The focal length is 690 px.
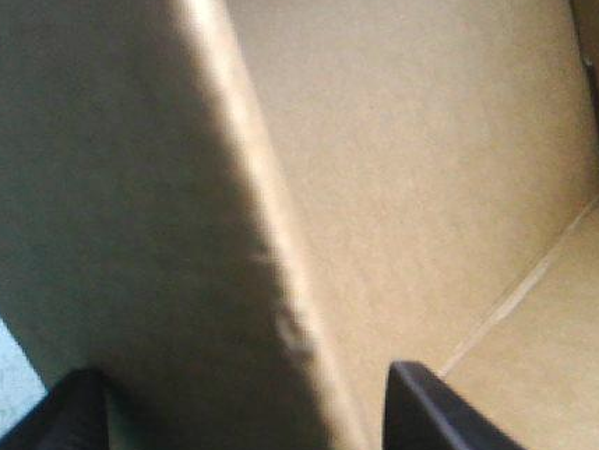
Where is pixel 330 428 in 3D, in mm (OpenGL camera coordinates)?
(4, -25, -86)

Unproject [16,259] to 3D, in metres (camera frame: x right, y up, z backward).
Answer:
(-0.049, -0.006, -0.115)

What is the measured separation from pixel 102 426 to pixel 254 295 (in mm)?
46

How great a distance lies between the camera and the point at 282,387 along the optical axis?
86 millimetres

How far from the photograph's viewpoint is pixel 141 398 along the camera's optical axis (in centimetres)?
11.4

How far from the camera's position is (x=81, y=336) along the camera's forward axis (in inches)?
4.55

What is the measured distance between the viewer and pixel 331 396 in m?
0.085

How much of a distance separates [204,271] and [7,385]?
34.0 cm

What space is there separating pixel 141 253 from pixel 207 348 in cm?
1.6

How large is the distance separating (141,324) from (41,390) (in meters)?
0.319

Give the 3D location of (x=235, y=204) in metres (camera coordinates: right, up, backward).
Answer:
(-0.007, 0.002, -0.074)

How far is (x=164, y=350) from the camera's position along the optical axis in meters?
0.099

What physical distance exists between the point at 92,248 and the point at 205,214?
2.7 centimetres

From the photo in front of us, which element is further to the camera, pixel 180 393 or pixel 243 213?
pixel 180 393

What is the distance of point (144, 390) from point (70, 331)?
0.018 meters

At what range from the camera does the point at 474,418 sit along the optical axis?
9.7 centimetres

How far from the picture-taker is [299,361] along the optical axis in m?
0.082

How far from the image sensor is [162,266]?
3.43 inches

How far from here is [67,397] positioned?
100 mm
